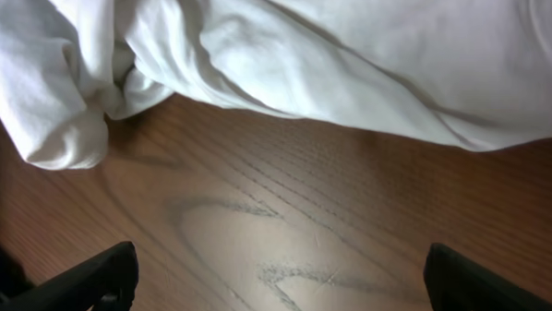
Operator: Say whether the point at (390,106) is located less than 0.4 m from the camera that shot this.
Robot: yes
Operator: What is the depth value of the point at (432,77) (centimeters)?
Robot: 18.1 cm
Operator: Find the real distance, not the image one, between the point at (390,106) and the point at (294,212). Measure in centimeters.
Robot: 9.7 cm
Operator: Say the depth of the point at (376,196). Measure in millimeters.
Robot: 196 mm
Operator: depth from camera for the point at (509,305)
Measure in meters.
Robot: 0.061 m
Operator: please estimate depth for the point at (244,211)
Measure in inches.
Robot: 9.0 in
